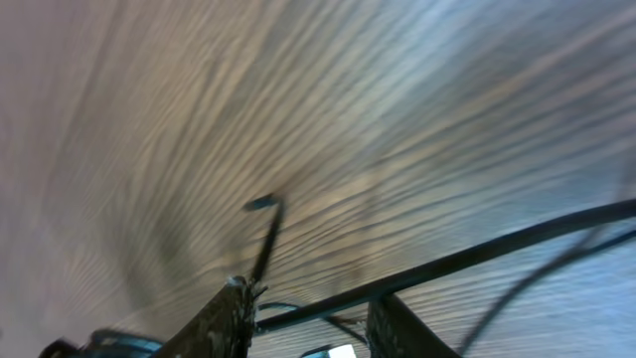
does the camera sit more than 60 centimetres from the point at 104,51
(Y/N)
N
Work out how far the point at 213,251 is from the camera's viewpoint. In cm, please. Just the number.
30.0
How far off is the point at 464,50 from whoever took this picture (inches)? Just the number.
5.9
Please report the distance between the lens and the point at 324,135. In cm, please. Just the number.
20.2
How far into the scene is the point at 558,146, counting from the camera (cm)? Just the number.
14.5
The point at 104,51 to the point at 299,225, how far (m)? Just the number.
0.226
